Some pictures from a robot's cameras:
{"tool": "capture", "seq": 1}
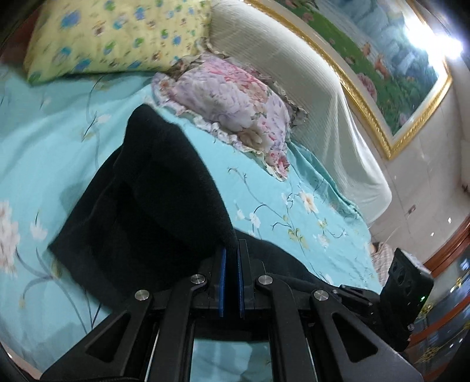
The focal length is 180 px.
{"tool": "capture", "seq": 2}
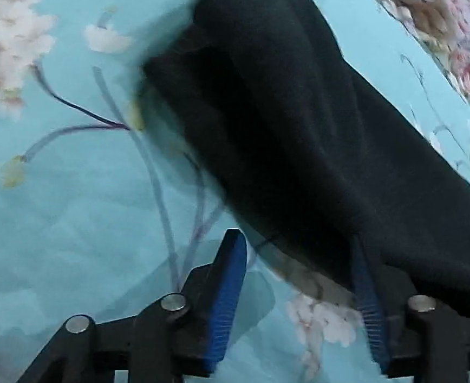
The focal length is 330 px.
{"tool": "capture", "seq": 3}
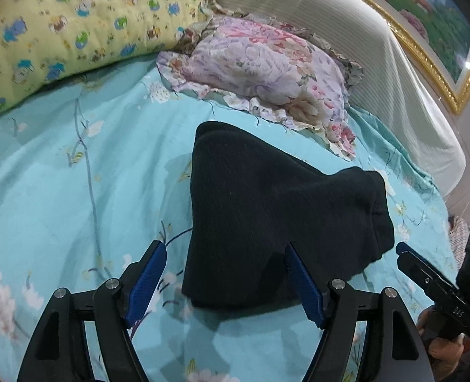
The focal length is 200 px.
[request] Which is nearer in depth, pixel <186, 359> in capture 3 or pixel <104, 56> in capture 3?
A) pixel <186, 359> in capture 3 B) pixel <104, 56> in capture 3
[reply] A
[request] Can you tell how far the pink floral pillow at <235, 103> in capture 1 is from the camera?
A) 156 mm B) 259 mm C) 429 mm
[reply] C
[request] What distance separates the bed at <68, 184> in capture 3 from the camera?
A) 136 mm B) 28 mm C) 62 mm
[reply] A
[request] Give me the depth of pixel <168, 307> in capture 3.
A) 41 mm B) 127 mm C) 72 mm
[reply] B
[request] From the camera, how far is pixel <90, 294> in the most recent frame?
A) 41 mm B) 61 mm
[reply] B
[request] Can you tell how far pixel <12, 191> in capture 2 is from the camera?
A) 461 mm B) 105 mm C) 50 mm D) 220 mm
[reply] B
